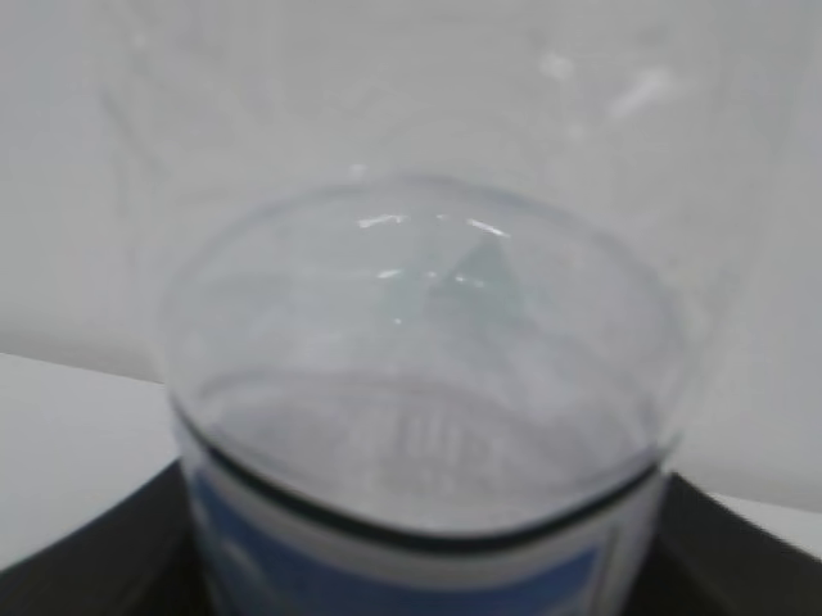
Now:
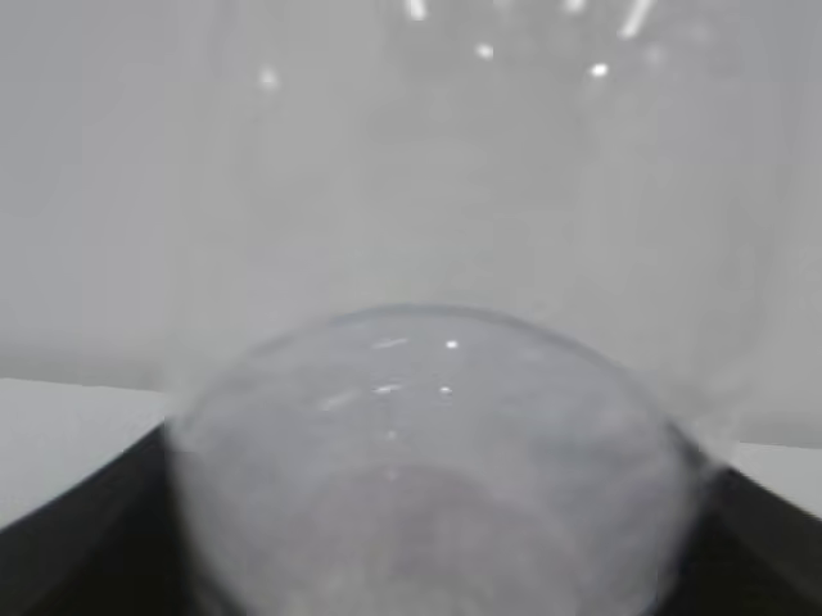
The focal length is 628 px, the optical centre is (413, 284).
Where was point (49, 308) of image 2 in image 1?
[120, 303]
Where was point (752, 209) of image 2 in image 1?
[800, 276]
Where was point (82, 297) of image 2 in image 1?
[153, 295]
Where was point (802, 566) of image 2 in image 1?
on the gripper
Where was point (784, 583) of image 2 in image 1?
on the gripper
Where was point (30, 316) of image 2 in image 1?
[102, 308]
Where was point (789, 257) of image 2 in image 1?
out of view
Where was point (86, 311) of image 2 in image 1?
[154, 309]
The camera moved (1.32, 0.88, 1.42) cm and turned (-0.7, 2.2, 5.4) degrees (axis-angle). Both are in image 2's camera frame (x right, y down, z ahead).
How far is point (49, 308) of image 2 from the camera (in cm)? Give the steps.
Same point in image 1: (120, 303)
Lens distortion: small
Without the rotation = (120, 303) rotated by (0.7, -2.2, -5.4) degrees = (93, 325)
Shift in x = 93 - 49 = 44 px
Pixels from centre = 93 - 413 = -320 px
Depth = (focal length × move right - pixels from centre × move ahead) / shift = (628 × 1.32 - (-320) × 1.42) / 44 = (828.96 - (-454.4)) / 44 = 1283.36 / 44 = 29.2 cm
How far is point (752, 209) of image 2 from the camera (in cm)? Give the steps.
Same point in image 1: (800, 276)
Lens distortion: small
Without the rotation = (800, 276) rotated by (0.7, -2.2, -5.4) degrees = (765, 234)
Shift in y = 234 - 209 = 25 px
Pixels from centre = 234 - 284 = -50 px
Depth = (focal length × move down - pixels from centre × move ahead) / shift = (628 × 0.88 - (-50) × 1.42) / 25 = (552.64 - (-71)) / 25 = 623.64 / 25 = 24.9 cm
